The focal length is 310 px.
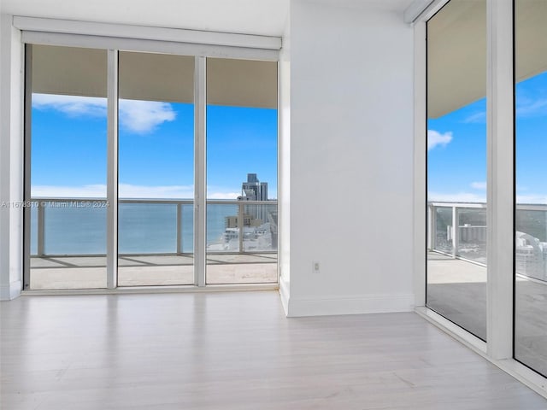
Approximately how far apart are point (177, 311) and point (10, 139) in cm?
250

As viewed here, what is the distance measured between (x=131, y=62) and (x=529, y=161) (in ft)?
12.6

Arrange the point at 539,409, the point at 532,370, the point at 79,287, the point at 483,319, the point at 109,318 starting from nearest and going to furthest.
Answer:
the point at 539,409 < the point at 532,370 < the point at 483,319 < the point at 109,318 < the point at 79,287

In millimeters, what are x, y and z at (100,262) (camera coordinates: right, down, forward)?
(-1970, 657, 3535)

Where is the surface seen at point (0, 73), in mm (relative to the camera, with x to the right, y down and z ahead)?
(-2817, -1353, 3203)

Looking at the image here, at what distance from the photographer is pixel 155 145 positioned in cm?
359

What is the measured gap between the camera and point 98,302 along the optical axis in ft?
10.3

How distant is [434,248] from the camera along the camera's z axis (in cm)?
288

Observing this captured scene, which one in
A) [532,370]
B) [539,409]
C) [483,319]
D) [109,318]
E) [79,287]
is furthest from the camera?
[79,287]

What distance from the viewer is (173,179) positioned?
3.61 metres

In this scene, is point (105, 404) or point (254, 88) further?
point (254, 88)

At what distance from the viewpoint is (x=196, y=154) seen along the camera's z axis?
3.61 meters

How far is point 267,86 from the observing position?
375 cm

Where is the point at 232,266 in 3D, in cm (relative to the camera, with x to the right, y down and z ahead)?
(-50, 74, 377)

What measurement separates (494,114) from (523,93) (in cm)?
18

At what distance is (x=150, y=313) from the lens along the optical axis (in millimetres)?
2879

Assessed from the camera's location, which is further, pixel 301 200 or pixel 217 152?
pixel 217 152

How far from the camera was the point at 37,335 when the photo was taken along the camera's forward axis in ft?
7.83

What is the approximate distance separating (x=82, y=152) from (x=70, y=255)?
1.18 m

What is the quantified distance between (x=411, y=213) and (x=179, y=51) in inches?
121

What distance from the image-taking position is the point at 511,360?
6.53 feet

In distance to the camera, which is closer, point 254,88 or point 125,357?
point 125,357

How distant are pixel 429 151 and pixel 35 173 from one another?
4.14 metres
